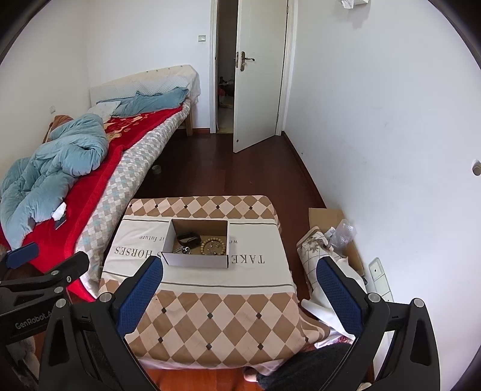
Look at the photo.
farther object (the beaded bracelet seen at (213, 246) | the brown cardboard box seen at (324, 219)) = The brown cardboard box.
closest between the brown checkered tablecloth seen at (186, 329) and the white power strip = The brown checkered tablecloth.
